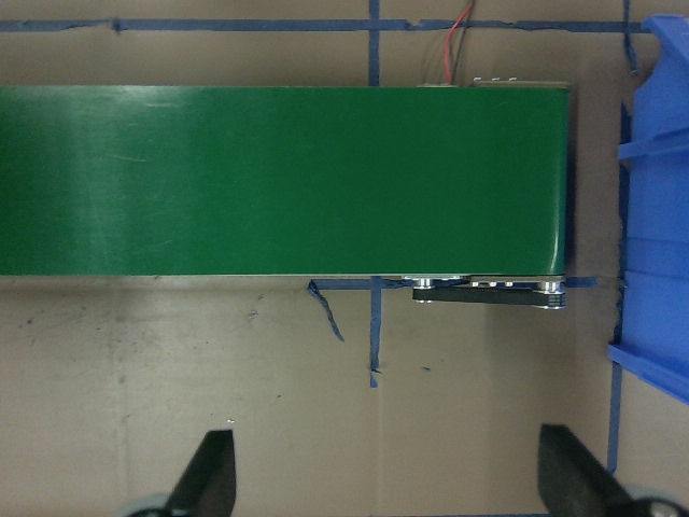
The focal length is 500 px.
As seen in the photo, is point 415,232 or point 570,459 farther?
point 415,232

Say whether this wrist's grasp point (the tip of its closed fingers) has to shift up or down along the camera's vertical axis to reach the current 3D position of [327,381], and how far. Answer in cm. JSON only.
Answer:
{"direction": "down", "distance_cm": 6.2}

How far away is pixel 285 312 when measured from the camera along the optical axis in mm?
479

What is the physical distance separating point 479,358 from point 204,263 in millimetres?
275

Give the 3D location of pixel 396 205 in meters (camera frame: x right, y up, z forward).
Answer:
(0.040, 0.043, 0.403)

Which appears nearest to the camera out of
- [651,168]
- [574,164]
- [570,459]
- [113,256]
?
[570,459]

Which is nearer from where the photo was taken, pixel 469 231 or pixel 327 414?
pixel 469 231

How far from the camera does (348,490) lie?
496 millimetres

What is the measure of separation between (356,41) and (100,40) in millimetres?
233

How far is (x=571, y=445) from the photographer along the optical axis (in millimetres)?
130

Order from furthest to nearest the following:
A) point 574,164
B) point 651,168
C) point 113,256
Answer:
point 574,164 > point 651,168 > point 113,256

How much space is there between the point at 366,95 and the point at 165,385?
326 millimetres

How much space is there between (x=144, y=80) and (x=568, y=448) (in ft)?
1.506

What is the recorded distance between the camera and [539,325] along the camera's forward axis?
48.6 cm

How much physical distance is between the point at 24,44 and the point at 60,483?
0.416 metres

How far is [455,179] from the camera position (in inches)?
15.85

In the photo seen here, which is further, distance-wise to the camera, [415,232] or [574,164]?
[574,164]

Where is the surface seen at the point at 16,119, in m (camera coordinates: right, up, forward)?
(-0.259, 0.110, 0.391)

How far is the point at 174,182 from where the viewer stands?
0.398m

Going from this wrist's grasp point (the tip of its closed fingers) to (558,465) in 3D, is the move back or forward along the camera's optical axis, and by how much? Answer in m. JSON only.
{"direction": "back", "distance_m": 0.028}

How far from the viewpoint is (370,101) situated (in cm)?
39.5

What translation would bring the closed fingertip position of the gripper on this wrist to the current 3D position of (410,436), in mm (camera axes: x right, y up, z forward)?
(51, -118, 332)

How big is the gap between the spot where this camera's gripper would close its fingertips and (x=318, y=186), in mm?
269

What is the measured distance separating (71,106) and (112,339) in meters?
0.215

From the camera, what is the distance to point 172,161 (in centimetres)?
39.6

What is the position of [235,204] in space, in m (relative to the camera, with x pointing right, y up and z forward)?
(-0.089, 0.043, 0.400)

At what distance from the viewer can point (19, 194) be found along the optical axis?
0.395m
